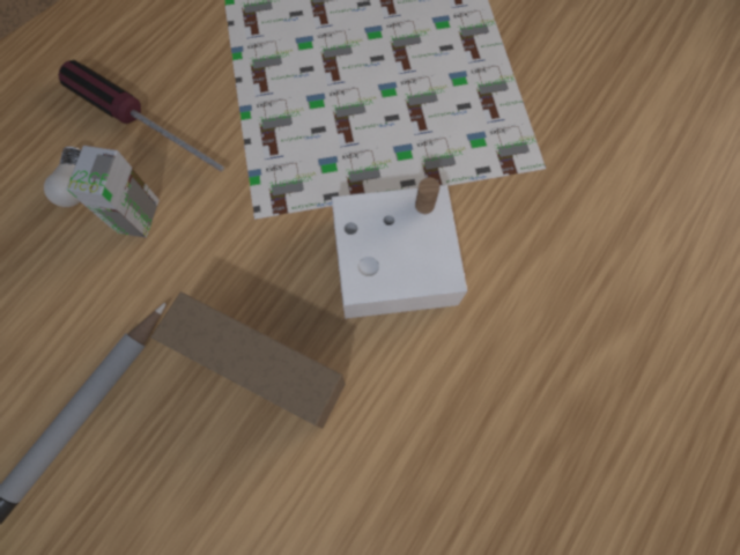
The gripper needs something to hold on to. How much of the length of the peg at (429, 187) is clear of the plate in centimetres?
2.4 cm.
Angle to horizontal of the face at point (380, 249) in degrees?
0 degrees.
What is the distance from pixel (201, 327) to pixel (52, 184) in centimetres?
15.5 cm.
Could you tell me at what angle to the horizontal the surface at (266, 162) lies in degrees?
0 degrees.
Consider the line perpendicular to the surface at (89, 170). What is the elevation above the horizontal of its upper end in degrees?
90 degrees.
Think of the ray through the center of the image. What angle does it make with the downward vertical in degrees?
18 degrees.
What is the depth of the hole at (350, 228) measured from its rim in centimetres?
1.1 cm.
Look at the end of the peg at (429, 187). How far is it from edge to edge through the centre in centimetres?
1.3 cm.
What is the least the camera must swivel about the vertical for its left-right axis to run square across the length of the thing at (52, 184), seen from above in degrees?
1 degree.
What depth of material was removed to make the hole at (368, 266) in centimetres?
0.4 cm.
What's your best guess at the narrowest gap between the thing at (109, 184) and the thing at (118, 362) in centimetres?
5.2 cm.
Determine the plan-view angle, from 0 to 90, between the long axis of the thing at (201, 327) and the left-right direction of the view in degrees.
27 degrees.
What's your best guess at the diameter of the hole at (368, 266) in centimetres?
1.3 cm.
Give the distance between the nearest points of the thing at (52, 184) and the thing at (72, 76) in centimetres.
3.2 cm.
